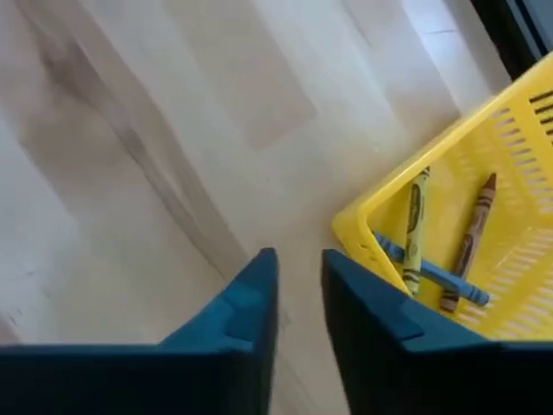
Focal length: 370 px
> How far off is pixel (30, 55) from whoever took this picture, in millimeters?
162 millimeters
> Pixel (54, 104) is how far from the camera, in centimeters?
16.4 centimeters
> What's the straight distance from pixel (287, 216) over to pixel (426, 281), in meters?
0.092 meters
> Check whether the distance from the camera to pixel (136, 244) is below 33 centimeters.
yes
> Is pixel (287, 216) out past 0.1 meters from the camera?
yes
